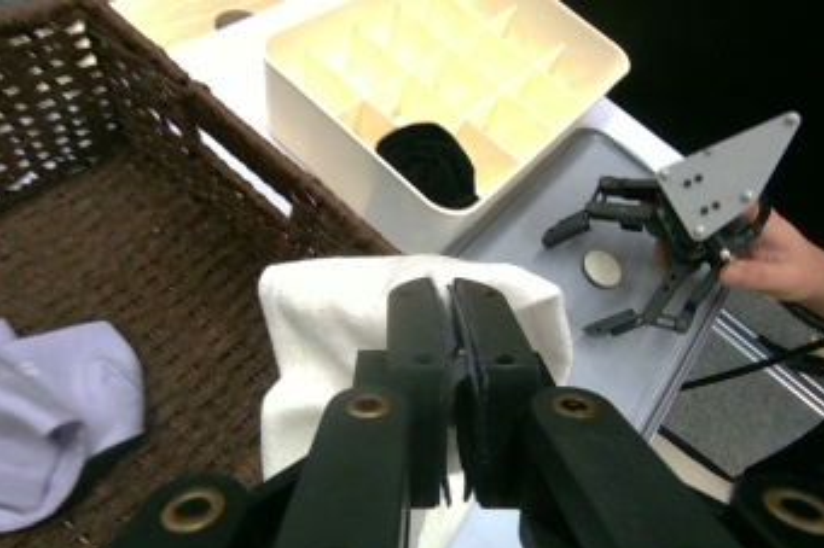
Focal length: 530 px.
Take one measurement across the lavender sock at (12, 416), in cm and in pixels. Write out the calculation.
Physical size ≈ 10.9 cm
Edges: (12, 327), (12, 529)
Apparent size = 529 - 327 = 202 px
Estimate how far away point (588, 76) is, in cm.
50.3
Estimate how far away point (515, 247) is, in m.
0.438
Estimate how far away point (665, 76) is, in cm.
66.4
